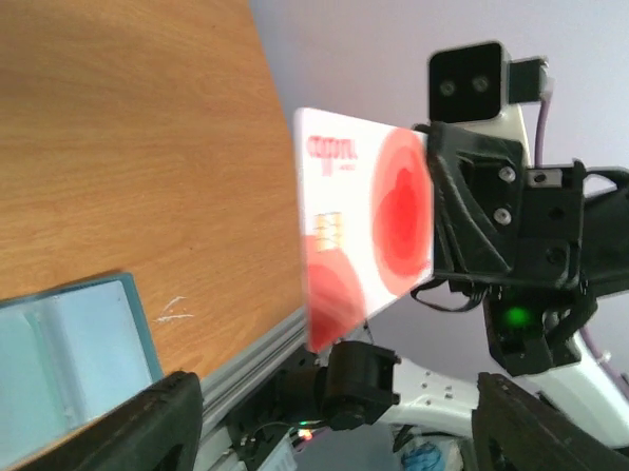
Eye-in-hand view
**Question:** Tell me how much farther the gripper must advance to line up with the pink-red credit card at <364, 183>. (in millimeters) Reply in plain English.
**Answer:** Measured along the approach axis, the fingertips are short of the pink-red credit card at <364, 183> by 32 millimeters.

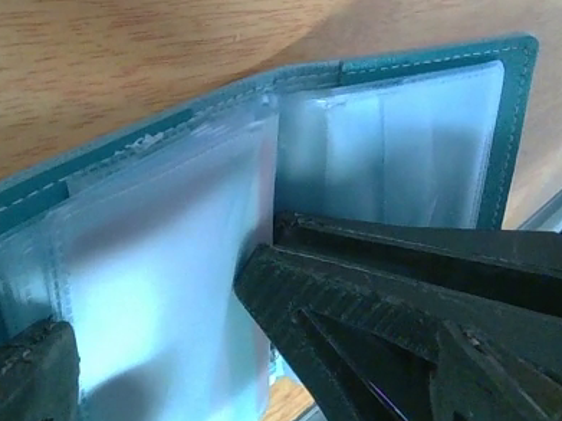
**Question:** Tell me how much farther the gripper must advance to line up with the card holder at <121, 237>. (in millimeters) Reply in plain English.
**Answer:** Measured along the approach axis, the fingertips are short of the card holder at <121, 237> by 14 millimeters.

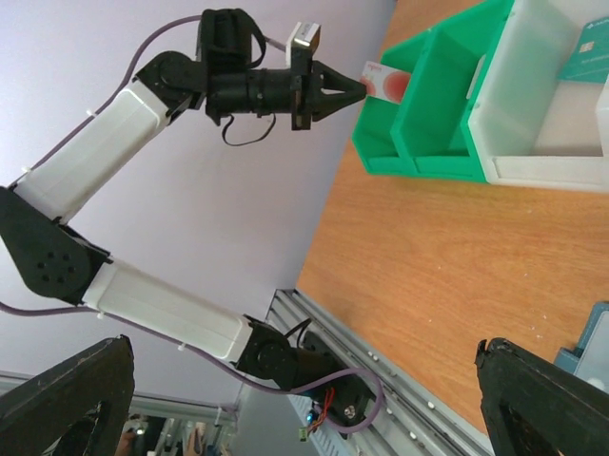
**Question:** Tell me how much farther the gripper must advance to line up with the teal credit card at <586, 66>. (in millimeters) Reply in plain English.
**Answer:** Measured along the approach axis, the fingertips are short of the teal credit card at <586, 66> by 287 millimeters.

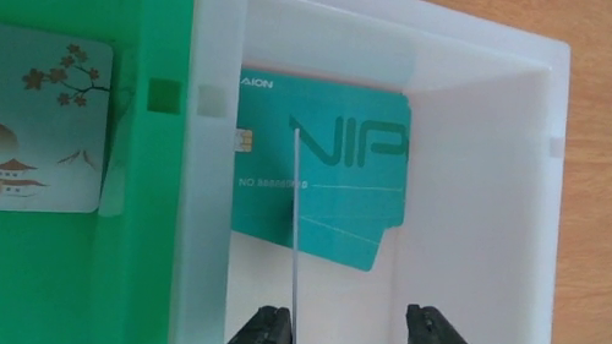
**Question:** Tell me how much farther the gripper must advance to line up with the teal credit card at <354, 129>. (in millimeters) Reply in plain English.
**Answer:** Measured along the approach axis, the fingertips are short of the teal credit card at <354, 129> by 114 millimeters.

